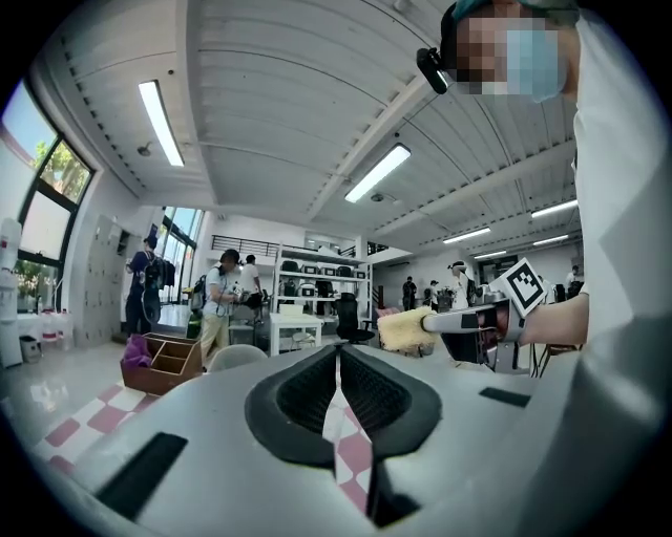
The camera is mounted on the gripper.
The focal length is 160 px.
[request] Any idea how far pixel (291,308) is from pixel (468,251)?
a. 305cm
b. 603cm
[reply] b. 603cm
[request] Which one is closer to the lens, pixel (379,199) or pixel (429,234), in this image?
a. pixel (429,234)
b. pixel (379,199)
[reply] b. pixel (379,199)
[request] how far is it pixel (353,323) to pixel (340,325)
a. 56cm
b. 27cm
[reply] b. 27cm
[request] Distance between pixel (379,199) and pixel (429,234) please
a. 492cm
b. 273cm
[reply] b. 273cm
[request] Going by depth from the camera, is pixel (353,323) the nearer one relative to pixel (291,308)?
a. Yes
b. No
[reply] b. No
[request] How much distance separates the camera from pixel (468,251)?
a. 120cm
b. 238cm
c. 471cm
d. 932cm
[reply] c. 471cm
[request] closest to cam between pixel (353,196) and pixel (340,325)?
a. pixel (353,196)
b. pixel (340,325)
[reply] a. pixel (353,196)
